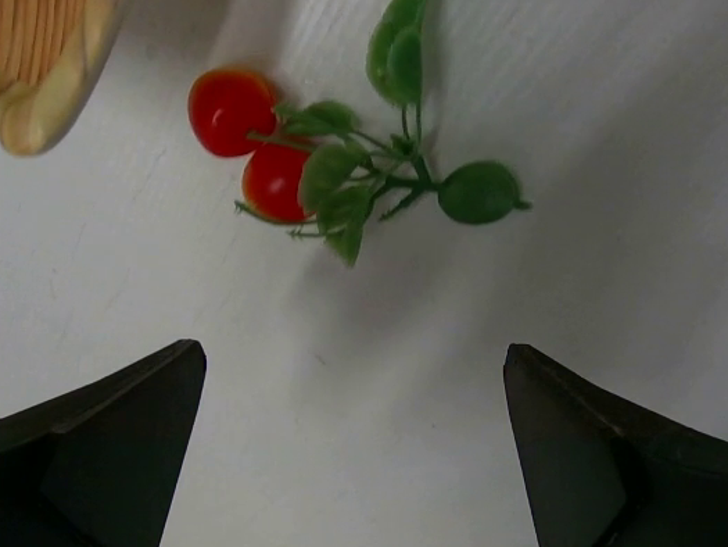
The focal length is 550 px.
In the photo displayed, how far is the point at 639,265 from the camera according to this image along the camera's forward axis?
16.7 cm

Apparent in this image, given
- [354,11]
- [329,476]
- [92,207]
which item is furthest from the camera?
[329,476]

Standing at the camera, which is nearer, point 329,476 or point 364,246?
point 364,246

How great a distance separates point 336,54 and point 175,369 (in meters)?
0.096

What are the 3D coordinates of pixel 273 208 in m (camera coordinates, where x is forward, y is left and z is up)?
(0.167, 0.027, 0.020)

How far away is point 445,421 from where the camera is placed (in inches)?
8.50

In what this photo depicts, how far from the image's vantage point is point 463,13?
0.144 metres

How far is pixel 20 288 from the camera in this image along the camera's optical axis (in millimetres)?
228

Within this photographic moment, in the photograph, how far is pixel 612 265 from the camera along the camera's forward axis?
169 millimetres

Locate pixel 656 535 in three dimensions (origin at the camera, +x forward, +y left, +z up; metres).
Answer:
(0.067, -0.037, -0.033)

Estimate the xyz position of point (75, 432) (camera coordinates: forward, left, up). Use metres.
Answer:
(0.088, 0.047, -0.026)

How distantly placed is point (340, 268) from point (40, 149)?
10.1 centimetres

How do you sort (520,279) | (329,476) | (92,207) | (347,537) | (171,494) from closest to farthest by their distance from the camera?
(171,494) < (520,279) < (92,207) < (329,476) < (347,537)

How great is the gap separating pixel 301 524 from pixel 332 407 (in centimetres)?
8.6

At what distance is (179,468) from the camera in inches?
5.26

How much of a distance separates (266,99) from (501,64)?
6.7 cm

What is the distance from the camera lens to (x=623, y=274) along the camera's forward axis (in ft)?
0.557

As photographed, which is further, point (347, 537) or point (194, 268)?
point (347, 537)

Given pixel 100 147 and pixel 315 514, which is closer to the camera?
pixel 100 147

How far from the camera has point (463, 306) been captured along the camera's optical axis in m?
0.188

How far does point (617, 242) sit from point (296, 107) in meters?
0.106

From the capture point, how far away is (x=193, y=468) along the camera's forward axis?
0.266 m

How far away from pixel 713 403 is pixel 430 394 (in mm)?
100
